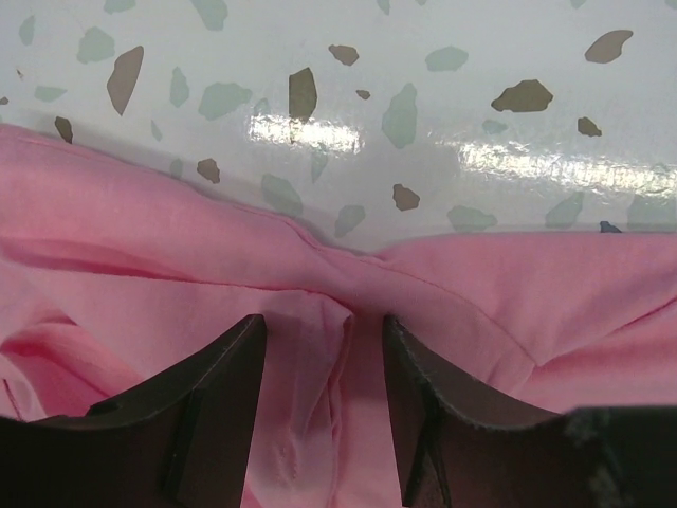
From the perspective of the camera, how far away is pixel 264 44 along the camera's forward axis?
0.498 ft

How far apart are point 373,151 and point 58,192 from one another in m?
0.115

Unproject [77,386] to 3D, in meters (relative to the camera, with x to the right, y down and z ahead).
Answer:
(-0.115, 0.056, 0.175)

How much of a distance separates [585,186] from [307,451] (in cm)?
13.6

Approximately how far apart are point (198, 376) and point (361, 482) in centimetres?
10.3

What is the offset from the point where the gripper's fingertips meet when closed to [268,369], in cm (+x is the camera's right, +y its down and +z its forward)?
(-2.0, 1.6, 0.1)

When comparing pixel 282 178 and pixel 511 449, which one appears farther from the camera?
pixel 282 178

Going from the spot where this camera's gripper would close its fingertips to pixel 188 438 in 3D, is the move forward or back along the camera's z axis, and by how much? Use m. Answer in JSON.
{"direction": "back", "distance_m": 0.075}

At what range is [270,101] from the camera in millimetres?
155

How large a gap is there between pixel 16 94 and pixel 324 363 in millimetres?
173

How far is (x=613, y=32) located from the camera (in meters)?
0.132

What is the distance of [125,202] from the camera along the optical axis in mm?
146

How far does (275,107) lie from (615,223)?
129 mm

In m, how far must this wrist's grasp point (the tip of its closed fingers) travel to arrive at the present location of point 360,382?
0.027

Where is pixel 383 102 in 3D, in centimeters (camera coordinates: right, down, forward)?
(1.4, -5.6, 14.8)

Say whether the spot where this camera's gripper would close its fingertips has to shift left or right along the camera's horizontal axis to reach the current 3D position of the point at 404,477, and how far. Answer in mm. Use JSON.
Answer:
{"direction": "right", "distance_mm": 23}

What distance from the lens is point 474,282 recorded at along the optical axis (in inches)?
5.59

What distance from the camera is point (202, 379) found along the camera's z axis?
0.089m

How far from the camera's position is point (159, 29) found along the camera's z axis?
158 mm

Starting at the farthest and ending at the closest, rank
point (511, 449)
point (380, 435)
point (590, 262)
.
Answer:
point (380, 435) → point (590, 262) → point (511, 449)

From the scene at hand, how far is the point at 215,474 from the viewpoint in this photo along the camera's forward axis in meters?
0.089

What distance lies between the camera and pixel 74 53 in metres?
0.166

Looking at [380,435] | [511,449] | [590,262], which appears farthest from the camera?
[380,435]

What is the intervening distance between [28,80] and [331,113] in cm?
13.2

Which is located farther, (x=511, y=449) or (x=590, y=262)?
(x=590, y=262)

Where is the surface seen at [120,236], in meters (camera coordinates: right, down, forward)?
(-0.082, -0.008, 0.148)
